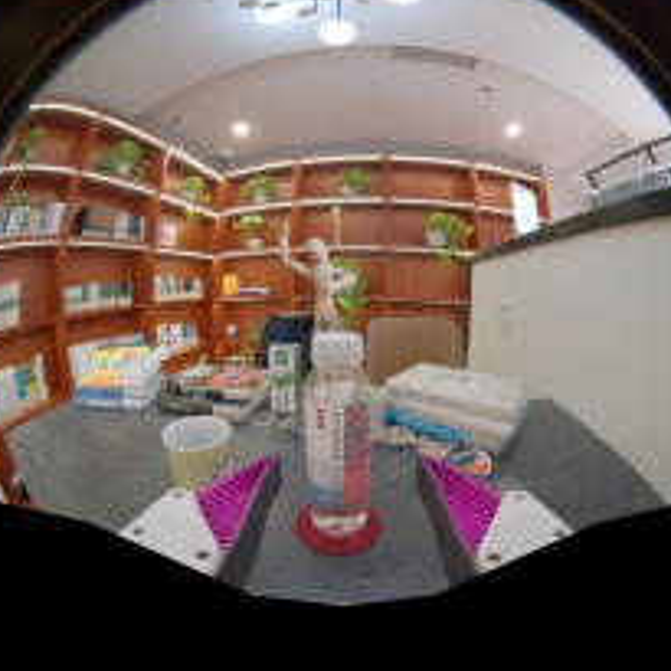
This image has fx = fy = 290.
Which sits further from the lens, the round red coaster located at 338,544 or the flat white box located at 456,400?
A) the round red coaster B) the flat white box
B

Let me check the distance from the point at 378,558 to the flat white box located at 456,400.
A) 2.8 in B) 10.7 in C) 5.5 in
B

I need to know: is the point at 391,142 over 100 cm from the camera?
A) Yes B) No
A

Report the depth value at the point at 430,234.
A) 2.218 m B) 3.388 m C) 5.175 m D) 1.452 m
A

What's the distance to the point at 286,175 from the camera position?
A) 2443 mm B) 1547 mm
A

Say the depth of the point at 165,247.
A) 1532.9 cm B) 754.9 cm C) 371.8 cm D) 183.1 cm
D

